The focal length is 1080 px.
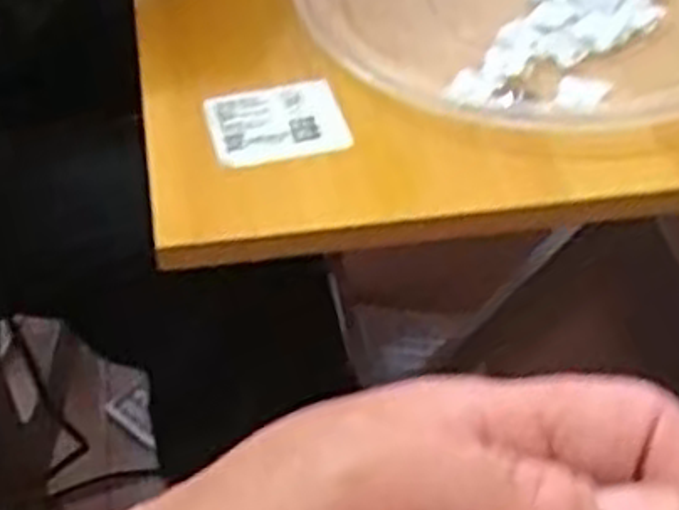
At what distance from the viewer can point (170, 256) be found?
1.418ft

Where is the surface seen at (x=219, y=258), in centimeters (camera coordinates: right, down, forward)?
(-4.9, 0.1, 43.8)

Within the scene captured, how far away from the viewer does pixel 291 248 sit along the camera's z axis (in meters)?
0.451

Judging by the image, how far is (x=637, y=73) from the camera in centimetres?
50.0

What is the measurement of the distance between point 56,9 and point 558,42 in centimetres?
25.2

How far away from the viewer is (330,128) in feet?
1.577

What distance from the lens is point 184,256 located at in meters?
0.435

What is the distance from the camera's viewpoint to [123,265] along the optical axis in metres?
0.682

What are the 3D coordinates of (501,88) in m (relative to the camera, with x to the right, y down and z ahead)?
(0.071, -0.074, 0.494)

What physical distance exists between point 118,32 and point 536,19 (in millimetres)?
228

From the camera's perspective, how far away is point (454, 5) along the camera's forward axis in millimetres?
562

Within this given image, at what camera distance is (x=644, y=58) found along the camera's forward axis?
1.673 ft

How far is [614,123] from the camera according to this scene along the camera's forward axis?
473 mm

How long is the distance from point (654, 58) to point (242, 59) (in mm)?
272

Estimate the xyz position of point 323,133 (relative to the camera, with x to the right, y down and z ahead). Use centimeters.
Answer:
(-0.8, -5.3, 48.0)
